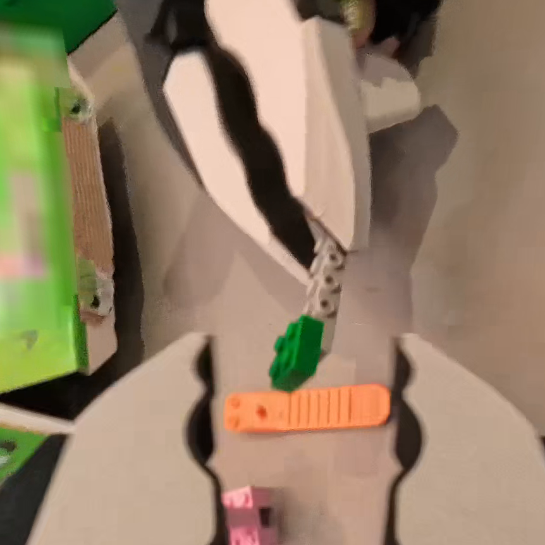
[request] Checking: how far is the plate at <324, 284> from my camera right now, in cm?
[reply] Its depth is about 14 centimetres.
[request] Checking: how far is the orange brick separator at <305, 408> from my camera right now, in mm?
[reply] That's 191 millimetres.
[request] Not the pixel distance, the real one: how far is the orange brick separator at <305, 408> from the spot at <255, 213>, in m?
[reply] Approximately 0.08 metres.
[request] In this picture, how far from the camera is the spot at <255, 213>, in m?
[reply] About 0.17 metres.
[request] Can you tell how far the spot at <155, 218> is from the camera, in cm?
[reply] About 31 centimetres from the camera.
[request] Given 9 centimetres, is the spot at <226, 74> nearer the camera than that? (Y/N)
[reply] N
